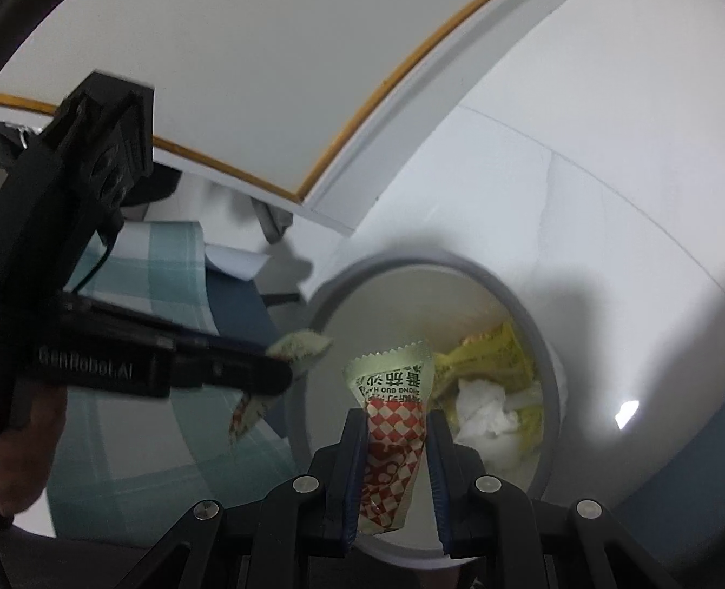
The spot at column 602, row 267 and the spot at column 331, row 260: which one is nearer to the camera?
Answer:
spot at column 602, row 267
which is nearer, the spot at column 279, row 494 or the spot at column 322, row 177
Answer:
spot at column 279, row 494
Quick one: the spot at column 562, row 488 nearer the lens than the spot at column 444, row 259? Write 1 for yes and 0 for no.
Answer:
0
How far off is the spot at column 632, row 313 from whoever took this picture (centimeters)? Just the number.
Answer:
26.8
